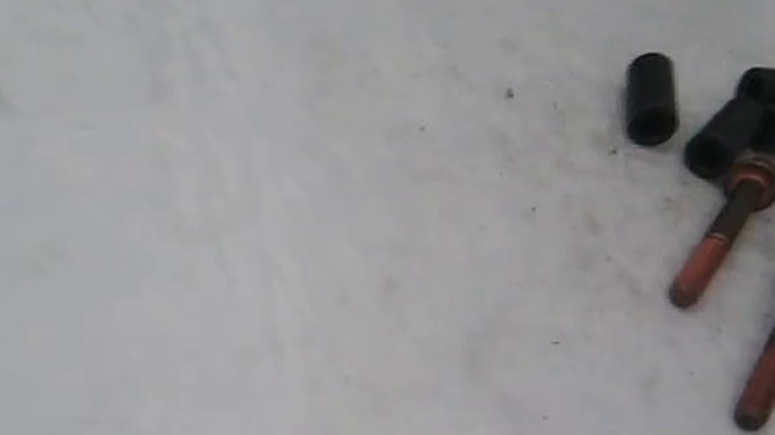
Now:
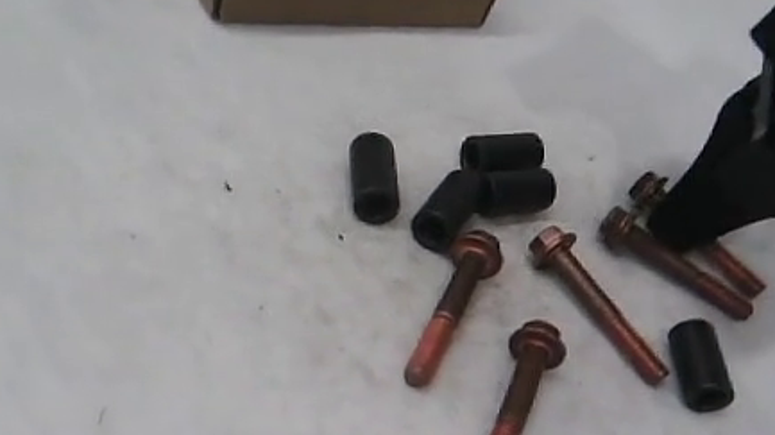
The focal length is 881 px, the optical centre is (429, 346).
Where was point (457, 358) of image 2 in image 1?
[723, 285]
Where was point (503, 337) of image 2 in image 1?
[772, 270]
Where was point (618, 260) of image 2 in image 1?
out of view
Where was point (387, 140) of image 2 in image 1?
[670, 62]
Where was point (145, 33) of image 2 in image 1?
out of view
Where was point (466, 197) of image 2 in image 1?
[745, 127]
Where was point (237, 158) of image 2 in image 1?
[517, 69]
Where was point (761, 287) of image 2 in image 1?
out of view
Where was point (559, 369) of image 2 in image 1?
out of view
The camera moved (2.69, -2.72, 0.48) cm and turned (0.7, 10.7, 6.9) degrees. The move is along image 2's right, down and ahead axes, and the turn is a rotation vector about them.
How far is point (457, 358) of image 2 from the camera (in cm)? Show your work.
Match in image 1: (723, 285)
Lens distortion: small
Without the rotation = (723, 285) rotated by (-0.7, -10.7, -6.9) degrees = (541, 274)
Shift in x = 541 - 457 = 84 px
Pixels from centre = 541 - 429 = 112 px
Depth = (focal length * move right - pixels from centre * move ahead) / shift = (881 * 2.69 - 112 * 0.48) / 84 = (2369.89 - 53.76) / 84 = 2316.13 / 84 = 27.6 cm
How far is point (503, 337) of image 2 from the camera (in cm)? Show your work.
Match in image 1: (772, 270)
Lens distortion: small
Without the rotation = (772, 270) rotated by (-0.7, -10.7, -6.9) degrees = (583, 255)
Shift in y = 255 - 337 = -82 px
Pixels from centre = 255 - 346 = -91 px
Depth = (focal length * move down - pixels from centre * move ahead) / shift = (881 * (-2.72) - (-91) * 0.48) / (-82) = (-2396.32 - (-43.68)) / (-82) = -2352.64 / (-82) = 28.7 cm
